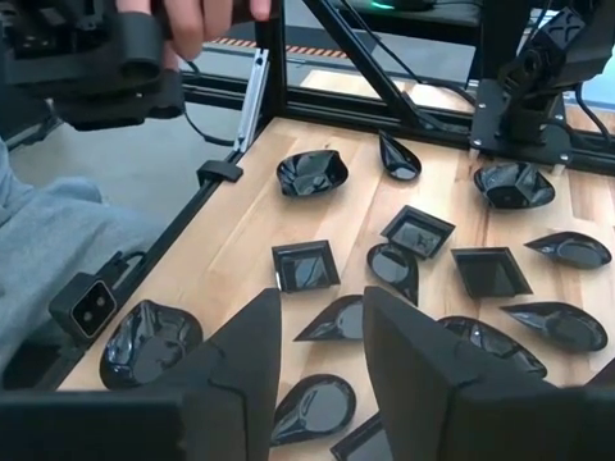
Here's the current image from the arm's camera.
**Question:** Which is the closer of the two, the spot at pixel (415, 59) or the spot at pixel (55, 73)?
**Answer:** The spot at pixel (55, 73).

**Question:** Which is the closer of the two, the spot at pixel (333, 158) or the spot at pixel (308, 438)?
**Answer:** The spot at pixel (308, 438).

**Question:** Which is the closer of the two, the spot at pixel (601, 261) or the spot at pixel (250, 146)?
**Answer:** The spot at pixel (601, 261).

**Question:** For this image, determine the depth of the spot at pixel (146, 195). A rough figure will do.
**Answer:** 183 centimeters.

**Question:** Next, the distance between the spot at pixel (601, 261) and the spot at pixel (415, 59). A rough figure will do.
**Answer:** 59 centimeters.

